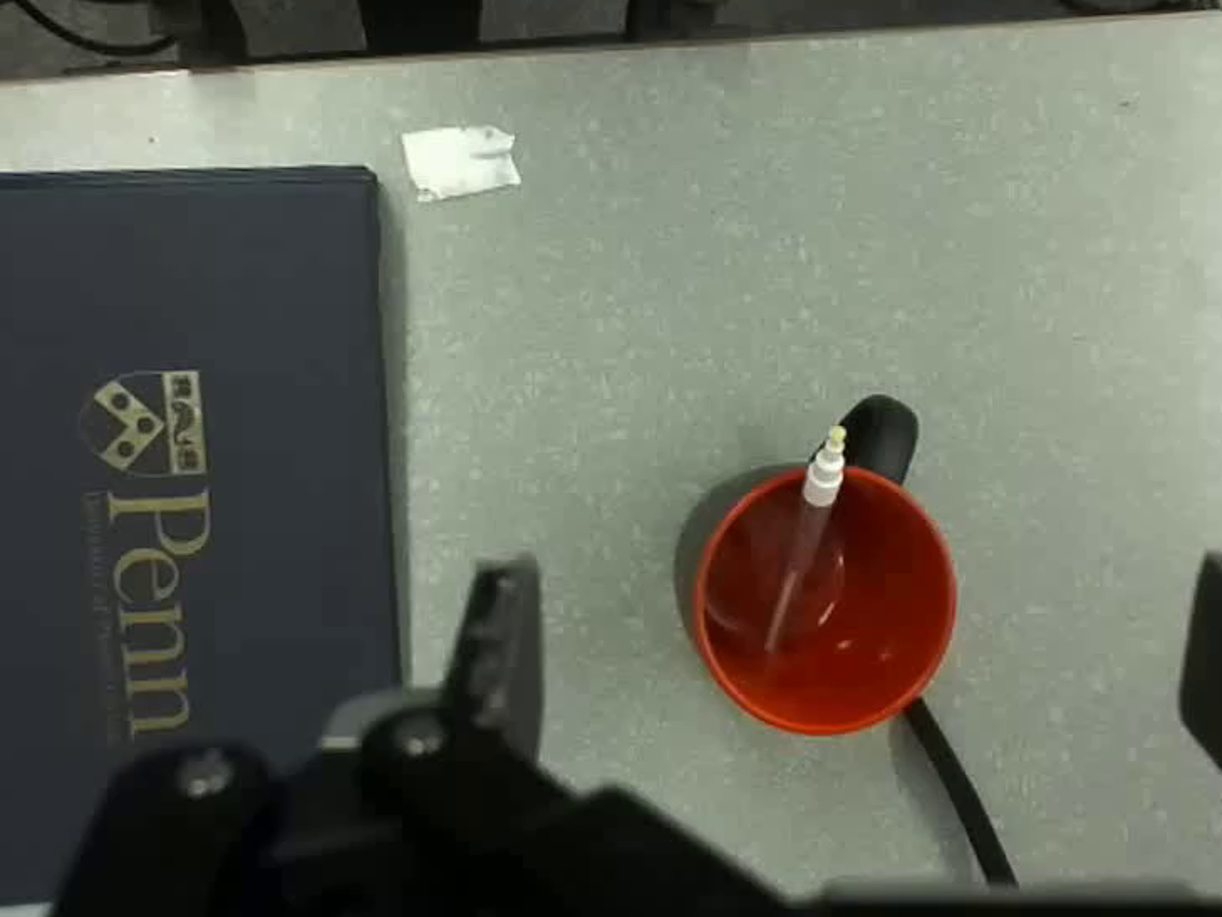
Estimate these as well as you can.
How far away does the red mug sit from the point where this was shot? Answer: 46.9 centimetres
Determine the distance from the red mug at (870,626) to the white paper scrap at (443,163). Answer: 23.9 centimetres
